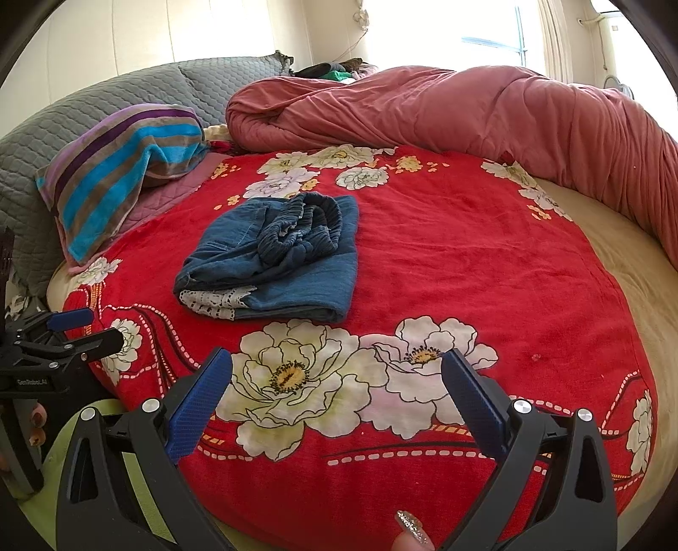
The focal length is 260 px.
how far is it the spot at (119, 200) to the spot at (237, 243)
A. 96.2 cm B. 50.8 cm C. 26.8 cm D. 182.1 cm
B.
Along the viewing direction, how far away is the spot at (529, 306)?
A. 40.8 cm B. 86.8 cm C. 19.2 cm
C.
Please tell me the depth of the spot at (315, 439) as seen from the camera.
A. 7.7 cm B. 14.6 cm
B.
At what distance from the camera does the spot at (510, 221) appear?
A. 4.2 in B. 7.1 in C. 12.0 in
C.
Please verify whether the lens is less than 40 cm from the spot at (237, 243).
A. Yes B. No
A.
